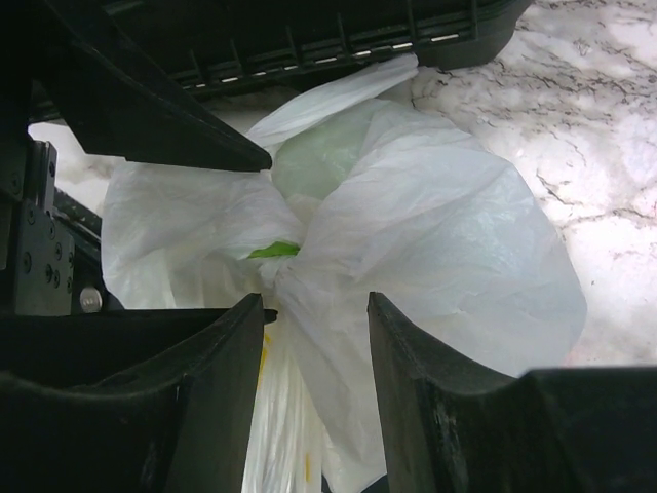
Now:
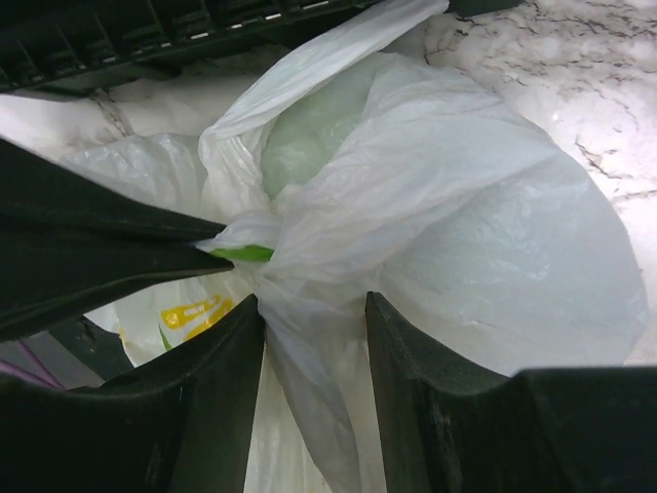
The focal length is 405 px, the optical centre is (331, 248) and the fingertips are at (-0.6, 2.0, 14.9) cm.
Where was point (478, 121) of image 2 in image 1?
[455, 150]
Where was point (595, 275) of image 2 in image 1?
[546, 276]
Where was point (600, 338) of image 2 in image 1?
[551, 328]
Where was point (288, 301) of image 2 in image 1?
[308, 289]
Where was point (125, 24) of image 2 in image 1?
[170, 68]
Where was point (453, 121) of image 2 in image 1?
[436, 150]
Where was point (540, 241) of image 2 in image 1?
[502, 248]
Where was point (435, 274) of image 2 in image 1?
[425, 271]
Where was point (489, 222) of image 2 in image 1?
[463, 229]
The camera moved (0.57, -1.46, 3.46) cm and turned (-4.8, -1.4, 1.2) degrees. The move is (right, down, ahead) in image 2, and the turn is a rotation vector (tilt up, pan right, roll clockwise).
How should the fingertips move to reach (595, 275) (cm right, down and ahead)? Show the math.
Match in image 1: (546, 276)
Lens distortion: small
Corrected for the turn = (546, 276) rotated by (4.8, 1.4, -1.2) degrees = (559, 238)
Shift in y = 238 - 275 = -37 px
Pixels from centre = 238 - 248 = -10 px
Depth = (focal length × move down - pixels from centre × move ahead) / shift = (405 × (-1.46) - (-10) × 3.46) / (-37) = (-591.3 - (-34.6)) / (-37) = -556.7 / (-37) = 15.0 cm
Right of the camera = (x - centre x) × depth / focal length = (595 - 331) × 15.0 / 405 = 9.8 cm
Down from the camera = (y - centre y) × depth / focal length = (275 - 248) × 15.0 / 405 = 1.0 cm
Offset = (right, down, depth) - fingertips = (9.8, 1.0, 15.0) - (-0.6, 2.0, 14.9) = (10.4, -1.0, 0.1) cm
If I closed now, would that point be between the fingertips? no
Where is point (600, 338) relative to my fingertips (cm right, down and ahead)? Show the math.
Match in image 1: (551, 328)
Lens distortion: small
Corrected for the turn = (551, 328) rotated by (4.8, 1.4, -1.2) degrees = (562, 289)
Shift in y = 289 - 338 = -49 px
Pixels from centre = 289 - 248 = 41 px
Depth = (focal length × move down - pixels from centre × move ahead) / shift = (405 × (-1.46) - 41 × 3.46) / (-49) = (-591.3 - 141.86) / (-49) = -733.16 / (-49) = 15.0 cm
Right of the camera ≈ 10.1 cm
Down from the camera ≈ 3.4 cm
Offset = (right, down, depth) - fingertips = (10.1, 3.4, 15.0) - (-0.6, 2.0, 14.9) = (10.7, 1.4, 0.1) cm
If I closed now, would that point be between the fingertips? no
